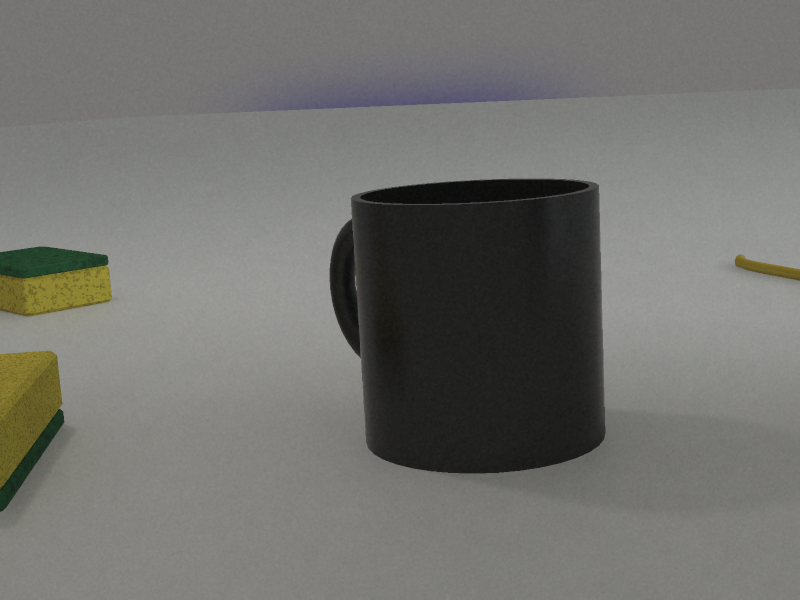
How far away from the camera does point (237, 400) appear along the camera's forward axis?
472 millimetres

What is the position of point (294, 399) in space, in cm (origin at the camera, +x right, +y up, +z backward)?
(-4.1, -3.9, -46.9)

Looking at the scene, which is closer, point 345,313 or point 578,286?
point 578,286

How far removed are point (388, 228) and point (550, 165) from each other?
47.50 inches

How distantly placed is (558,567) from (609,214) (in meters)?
0.73

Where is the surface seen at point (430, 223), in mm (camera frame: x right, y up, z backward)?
(9, 23, -358)

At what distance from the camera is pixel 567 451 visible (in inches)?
14.80

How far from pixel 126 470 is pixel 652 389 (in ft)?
0.64

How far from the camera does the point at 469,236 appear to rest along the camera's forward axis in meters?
0.36

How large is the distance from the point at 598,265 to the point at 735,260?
0.35 m

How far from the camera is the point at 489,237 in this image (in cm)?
35.6

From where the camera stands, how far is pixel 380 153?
2.00 metres

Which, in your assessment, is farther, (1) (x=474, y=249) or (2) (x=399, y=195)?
(2) (x=399, y=195)

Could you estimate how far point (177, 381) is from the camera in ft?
1.67

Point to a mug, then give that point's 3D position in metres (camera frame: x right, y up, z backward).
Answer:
(475, 321), at (0.023, -0.006, -0.361)

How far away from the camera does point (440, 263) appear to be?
359 mm

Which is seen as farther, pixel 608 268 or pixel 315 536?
pixel 608 268

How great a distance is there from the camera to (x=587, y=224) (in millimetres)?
373
